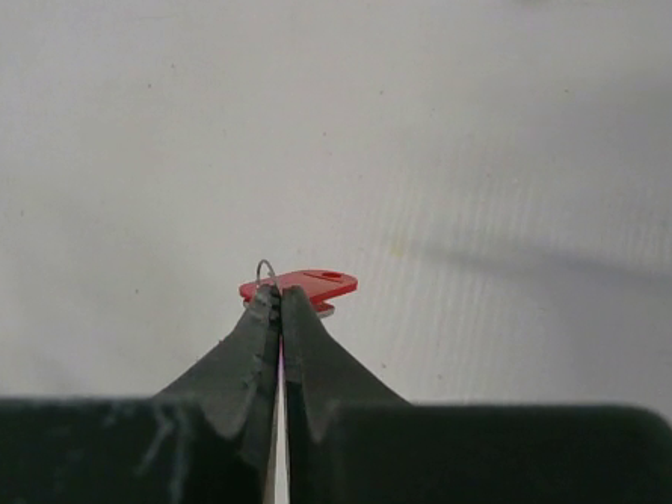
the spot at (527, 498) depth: 32 millimetres
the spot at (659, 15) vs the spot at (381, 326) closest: the spot at (659, 15)
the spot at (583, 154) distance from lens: 232 millimetres
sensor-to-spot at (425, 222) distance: 272 millimetres
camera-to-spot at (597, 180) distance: 230 millimetres
